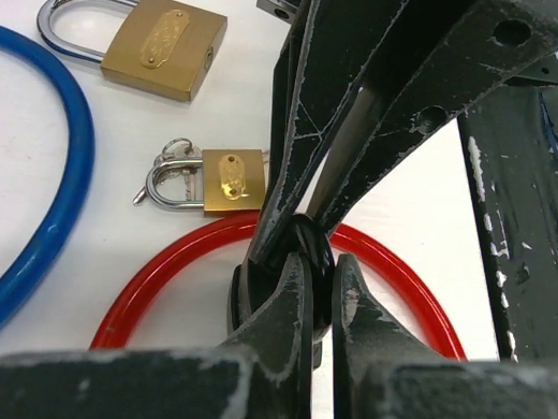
The estimated depth of the surface at (49, 318) from the camera is 209 millimetres.
Comparing the surface at (194, 222) with the surface at (466, 130), the object at greater depth is the surface at (466, 130).
The Euclidean distance from the surface at (226, 366) to the surface at (49, 318) measures 199 millimetres.
Comparing the surface at (52, 181) with the surface at (69, 38), the object at greater depth is the surface at (69, 38).
The surface at (226, 366) lies at roughly 36 millimetres from the camera.
The actual distance between the surface at (69, 38) and the surface at (123, 0) is close to 40 millimetres.
In camera coordinates, the surface at (123, 0) has a depth of 293 millimetres.
